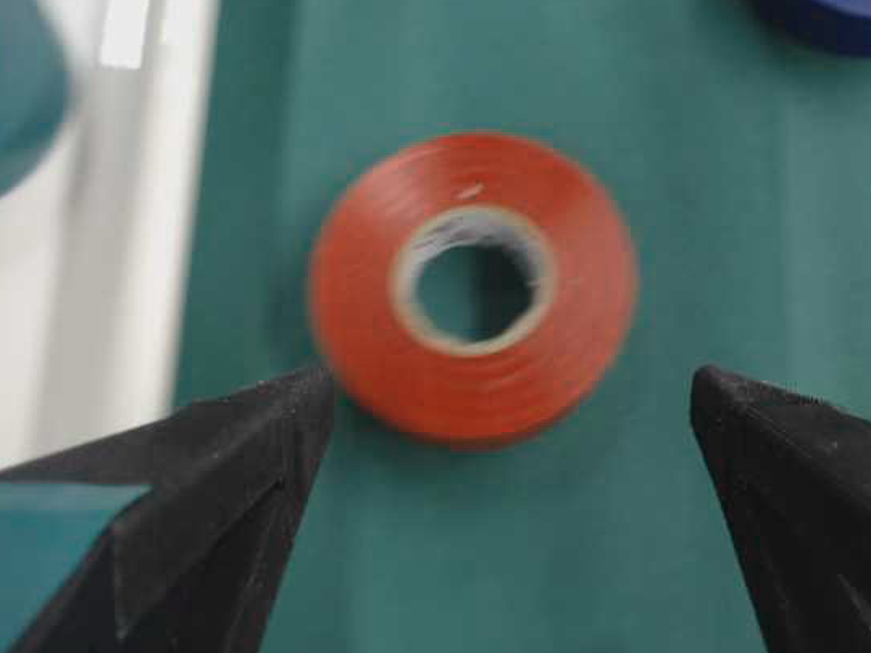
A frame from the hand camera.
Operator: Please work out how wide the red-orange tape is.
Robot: About 3.0in
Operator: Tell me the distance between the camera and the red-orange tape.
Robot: About 9.4in
